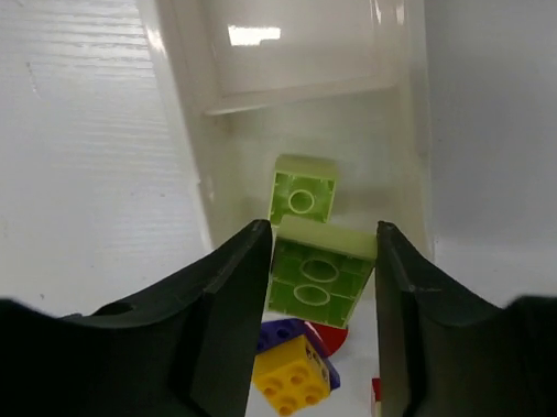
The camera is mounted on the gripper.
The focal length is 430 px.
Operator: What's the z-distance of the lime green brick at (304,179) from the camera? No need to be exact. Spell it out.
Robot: twenty-two centimetres
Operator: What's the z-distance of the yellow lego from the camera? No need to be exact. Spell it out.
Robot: twenty-three centimetres
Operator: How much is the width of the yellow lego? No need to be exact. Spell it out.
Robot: four centimetres
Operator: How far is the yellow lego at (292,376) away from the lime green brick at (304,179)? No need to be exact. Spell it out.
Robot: eleven centimetres
